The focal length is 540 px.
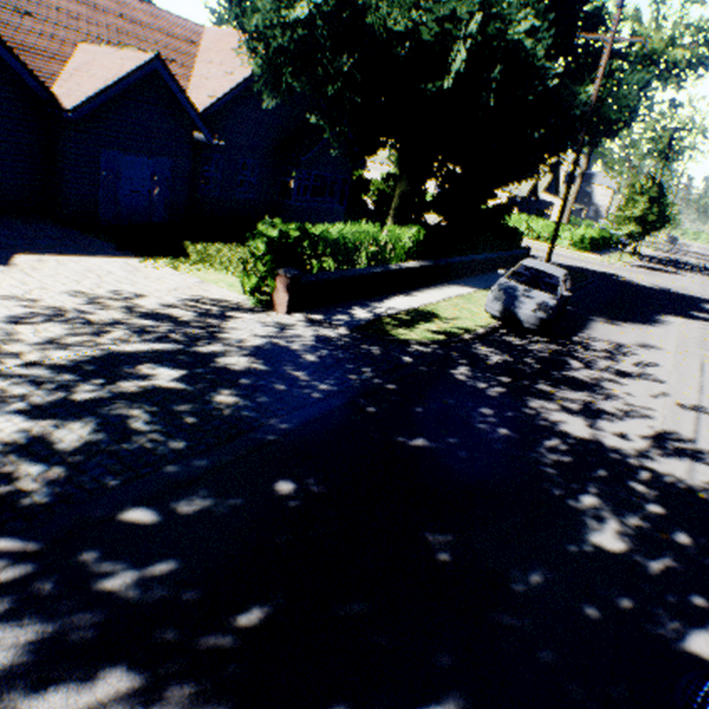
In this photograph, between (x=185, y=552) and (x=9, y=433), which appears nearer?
(x=185, y=552)

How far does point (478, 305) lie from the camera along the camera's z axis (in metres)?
16.1

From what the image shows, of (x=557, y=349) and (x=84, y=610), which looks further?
(x=557, y=349)

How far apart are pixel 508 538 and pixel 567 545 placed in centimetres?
70

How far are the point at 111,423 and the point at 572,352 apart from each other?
10918 millimetres

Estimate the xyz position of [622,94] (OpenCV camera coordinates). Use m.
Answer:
(9.13, -8.84, 16.91)

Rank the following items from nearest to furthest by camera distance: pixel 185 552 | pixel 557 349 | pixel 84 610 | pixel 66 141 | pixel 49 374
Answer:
pixel 84 610 → pixel 185 552 → pixel 49 374 → pixel 557 349 → pixel 66 141

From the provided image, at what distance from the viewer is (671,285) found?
31.8 meters

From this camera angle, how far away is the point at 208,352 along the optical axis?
9321 mm

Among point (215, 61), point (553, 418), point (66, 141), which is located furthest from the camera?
point (215, 61)

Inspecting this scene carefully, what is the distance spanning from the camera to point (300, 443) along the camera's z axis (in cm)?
713

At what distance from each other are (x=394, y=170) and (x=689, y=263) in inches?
1669

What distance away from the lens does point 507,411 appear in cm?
920

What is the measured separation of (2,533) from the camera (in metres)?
4.98

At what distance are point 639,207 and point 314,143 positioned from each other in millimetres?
26327

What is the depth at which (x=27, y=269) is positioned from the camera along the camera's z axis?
11976 millimetres

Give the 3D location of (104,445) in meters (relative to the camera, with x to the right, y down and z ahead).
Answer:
(-2.74, 0.98, 6.36)

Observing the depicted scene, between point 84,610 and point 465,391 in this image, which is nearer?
point 84,610

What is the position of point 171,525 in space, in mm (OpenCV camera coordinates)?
(-1694, 1596, 5379)

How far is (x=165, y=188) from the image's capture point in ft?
66.0

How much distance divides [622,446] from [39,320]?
9955mm

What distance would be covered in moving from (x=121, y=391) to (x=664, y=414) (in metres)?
9.83

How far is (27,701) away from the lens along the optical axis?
3735mm
